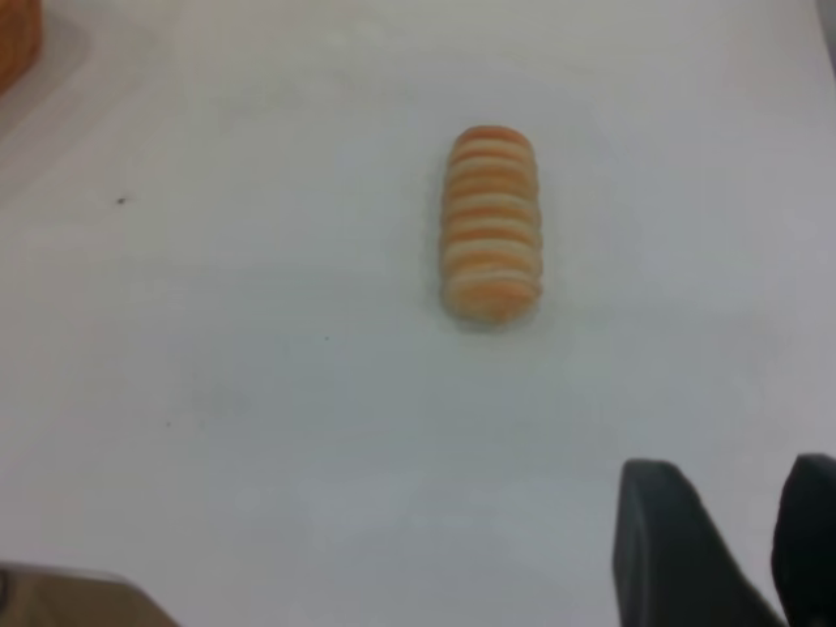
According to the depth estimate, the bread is 48 centimeters from the camera.
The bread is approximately 6 centimeters in width.
